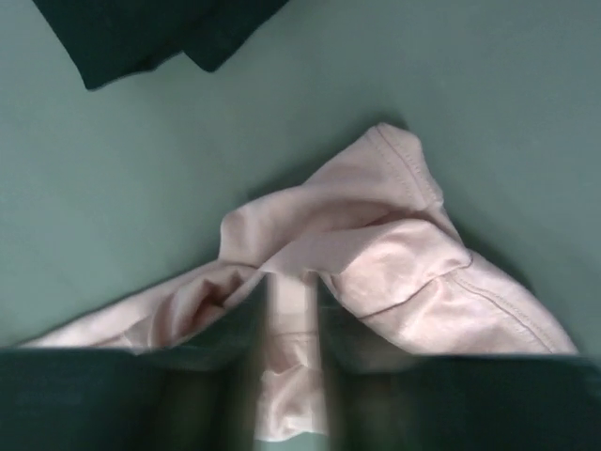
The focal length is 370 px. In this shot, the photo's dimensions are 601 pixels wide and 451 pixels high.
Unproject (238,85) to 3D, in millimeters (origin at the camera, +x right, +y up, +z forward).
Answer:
(-29, 67, 172)

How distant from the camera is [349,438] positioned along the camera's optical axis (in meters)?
0.068

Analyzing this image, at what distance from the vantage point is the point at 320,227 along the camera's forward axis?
174mm

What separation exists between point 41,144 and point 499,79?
24.6 cm

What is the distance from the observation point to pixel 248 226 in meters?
0.185

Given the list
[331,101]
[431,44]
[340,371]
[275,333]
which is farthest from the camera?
[275,333]

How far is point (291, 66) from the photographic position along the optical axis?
0.529ft

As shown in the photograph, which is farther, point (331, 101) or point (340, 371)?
point (331, 101)

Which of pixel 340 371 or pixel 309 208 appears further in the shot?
pixel 309 208

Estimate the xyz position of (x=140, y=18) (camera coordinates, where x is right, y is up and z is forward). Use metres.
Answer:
(-0.065, 0.085, 0.147)

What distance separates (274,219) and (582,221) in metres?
0.139

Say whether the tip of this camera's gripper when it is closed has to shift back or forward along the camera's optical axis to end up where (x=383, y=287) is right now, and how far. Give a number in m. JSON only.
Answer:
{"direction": "forward", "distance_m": 0.027}

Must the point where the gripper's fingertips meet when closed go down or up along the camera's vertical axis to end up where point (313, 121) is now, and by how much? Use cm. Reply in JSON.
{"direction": "up", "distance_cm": 7.0}

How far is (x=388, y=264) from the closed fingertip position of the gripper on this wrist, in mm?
48

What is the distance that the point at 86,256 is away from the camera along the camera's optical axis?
26.0cm

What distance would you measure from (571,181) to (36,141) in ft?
0.931

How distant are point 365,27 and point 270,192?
0.089 m

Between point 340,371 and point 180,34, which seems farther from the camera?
point 180,34

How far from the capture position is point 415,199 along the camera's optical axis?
15.3 centimetres

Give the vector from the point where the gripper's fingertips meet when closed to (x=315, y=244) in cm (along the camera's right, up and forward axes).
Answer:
(1.0, 1.3, 1.0)

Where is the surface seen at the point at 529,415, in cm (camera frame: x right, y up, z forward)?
(1.9, -1.6, 3.0)

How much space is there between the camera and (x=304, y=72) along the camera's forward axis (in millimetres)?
161

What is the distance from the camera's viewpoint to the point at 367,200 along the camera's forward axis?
0.160 meters

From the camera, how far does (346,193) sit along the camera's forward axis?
160 millimetres

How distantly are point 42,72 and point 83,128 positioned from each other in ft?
0.107

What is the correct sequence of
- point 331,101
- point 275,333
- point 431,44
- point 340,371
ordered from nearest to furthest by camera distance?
point 340,371
point 431,44
point 331,101
point 275,333

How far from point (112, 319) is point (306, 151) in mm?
205
